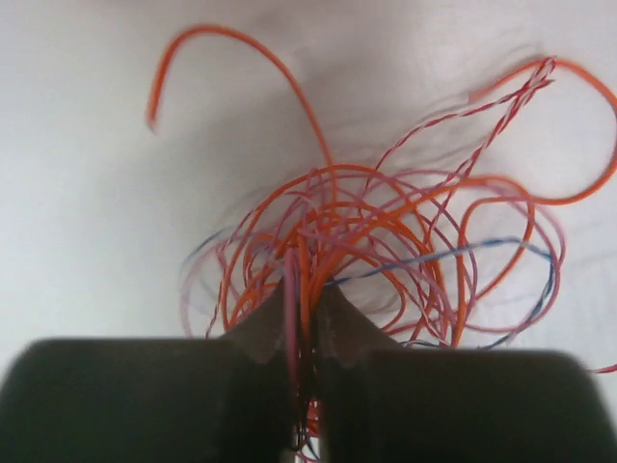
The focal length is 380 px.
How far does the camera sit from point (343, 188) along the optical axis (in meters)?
0.166

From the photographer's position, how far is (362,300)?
0.604ft

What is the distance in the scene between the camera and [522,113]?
152mm

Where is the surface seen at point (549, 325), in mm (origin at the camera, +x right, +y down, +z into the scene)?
(121, 50, 190)

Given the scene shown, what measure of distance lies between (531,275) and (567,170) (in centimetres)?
5.2

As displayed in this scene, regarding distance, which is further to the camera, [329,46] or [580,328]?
[580,328]

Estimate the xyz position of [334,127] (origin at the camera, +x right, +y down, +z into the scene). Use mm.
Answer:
(9, -42, 158)

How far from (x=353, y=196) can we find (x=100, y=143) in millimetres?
116

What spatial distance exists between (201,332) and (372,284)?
0.097 metres

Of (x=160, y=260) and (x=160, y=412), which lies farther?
(x=160, y=260)

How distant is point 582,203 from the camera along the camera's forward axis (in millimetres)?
165

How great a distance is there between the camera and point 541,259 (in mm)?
177

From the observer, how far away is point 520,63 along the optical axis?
0.145 meters

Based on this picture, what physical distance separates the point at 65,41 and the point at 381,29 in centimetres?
12.8

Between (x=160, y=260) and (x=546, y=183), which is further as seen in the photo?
(x=160, y=260)

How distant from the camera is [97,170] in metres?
0.173

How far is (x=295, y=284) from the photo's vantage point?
12.1 cm
